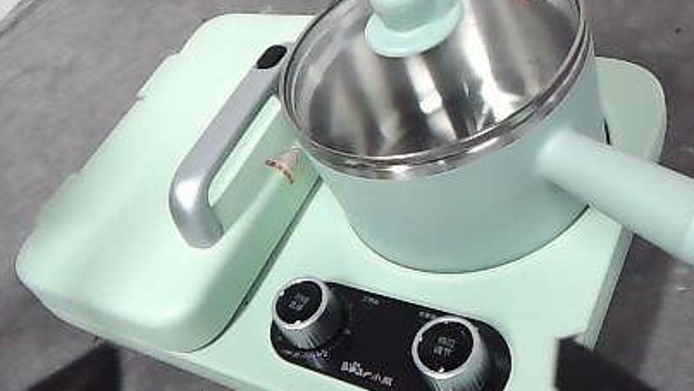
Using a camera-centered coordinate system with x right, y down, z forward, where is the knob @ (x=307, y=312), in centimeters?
(-1.4, 6.8, 40.0)
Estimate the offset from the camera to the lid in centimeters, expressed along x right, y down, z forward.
(5.4, -6.0, 36.5)
